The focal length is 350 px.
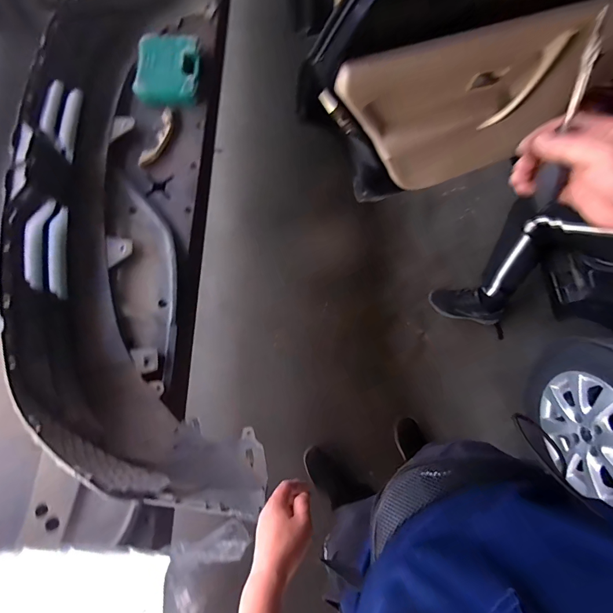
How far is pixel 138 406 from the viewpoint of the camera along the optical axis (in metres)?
0.792

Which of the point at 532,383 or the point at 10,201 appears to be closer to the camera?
the point at 10,201

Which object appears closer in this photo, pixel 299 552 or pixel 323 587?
pixel 299 552

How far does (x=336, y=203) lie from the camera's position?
1.572m

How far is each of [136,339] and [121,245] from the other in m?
0.257

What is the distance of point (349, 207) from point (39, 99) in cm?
111.7

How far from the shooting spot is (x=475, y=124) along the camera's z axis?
1047mm

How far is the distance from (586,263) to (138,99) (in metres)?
1.553

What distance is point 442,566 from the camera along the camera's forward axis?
10.75 inches

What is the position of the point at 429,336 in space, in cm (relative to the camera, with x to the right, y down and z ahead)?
(50.8, 12.6, 144.7)

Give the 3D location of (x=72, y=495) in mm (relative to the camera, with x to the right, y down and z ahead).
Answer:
(-526, 425, 784)

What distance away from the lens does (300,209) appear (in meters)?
1.599

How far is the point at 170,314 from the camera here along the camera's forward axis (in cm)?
89.4

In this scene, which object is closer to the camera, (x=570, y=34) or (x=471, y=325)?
(x=570, y=34)

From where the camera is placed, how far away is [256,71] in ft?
4.895

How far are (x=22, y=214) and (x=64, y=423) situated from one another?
0.521 m

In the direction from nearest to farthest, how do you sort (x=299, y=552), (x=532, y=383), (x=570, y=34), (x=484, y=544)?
(x=484, y=544)
(x=299, y=552)
(x=570, y=34)
(x=532, y=383)

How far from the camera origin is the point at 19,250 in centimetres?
82.7

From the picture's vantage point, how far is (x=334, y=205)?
1578 mm

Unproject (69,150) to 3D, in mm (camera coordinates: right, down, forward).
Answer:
(-691, -455, 1016)

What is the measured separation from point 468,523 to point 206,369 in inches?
47.58

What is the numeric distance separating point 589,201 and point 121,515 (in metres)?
0.934

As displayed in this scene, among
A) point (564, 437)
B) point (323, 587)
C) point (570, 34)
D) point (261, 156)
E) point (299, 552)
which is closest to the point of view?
point (299, 552)
